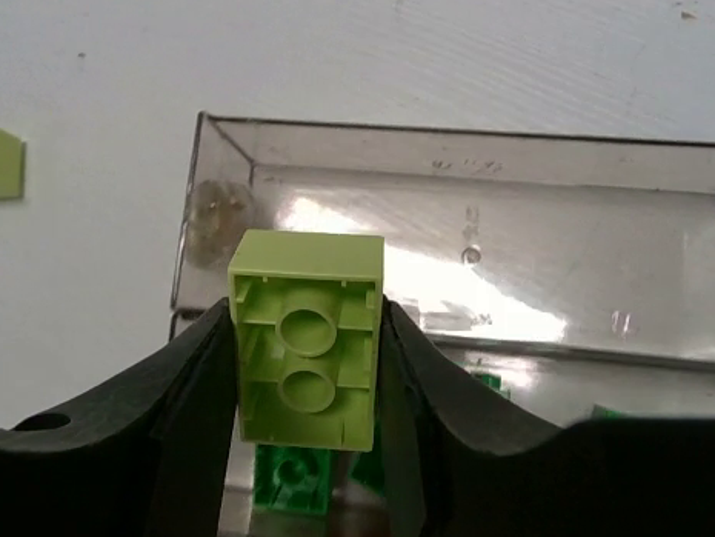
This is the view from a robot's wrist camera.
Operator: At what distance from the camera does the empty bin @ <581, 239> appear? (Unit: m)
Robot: Maybe 0.273 m.
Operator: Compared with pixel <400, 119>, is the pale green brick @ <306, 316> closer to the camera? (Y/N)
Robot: Y
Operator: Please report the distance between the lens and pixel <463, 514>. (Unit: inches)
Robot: That's 2.1 in.
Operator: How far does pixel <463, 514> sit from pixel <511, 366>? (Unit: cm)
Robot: Estimated: 22.7 cm.
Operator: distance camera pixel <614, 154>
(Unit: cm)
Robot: Looks like 22.9 cm.
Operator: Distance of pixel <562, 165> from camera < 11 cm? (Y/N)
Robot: N
